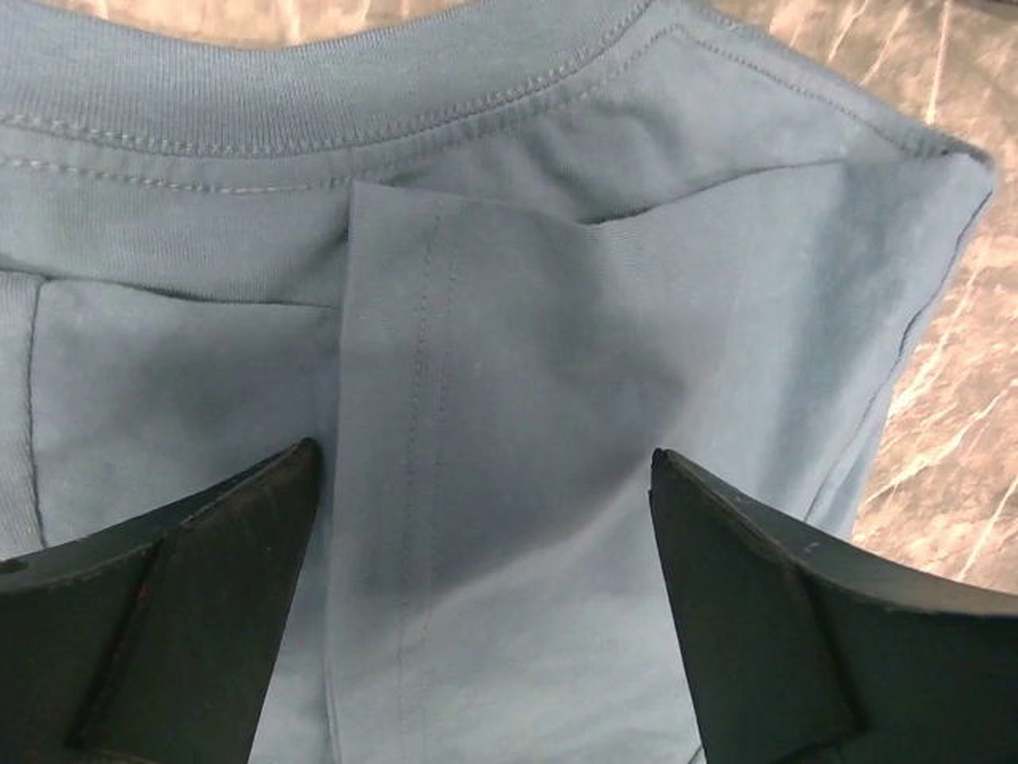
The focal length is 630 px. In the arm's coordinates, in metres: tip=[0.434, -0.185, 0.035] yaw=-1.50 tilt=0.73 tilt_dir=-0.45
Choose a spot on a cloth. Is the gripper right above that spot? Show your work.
Cloth: pixel (500, 247)
Spot straight below the gripper: (478, 456)
Error right in the image: about 0.008 m
Error up in the image: about 0.050 m
Image right, in the arm's axes = (cos(yaw), sin(yaw)) = (cos(-1.50), sin(-1.50)) = (0.071, -0.997)
Image up, in the arm's axes = (-sin(yaw), cos(yaw)) = (0.997, 0.071)
Move = error right * image right + error up * image up = 0.008 * (0.071, -0.997) + 0.050 * (0.997, 0.071) = (0.050, -0.004) m
Goal = tip + move = (0.434, -0.185) + (0.050, -0.004) = (0.484, -0.189) m
Distance to move = sqrt(0.050^2 + (-0.004)^2) = 0.050 m
Lined up (within 0.02 m)? 0.050 >= 0.02, so no
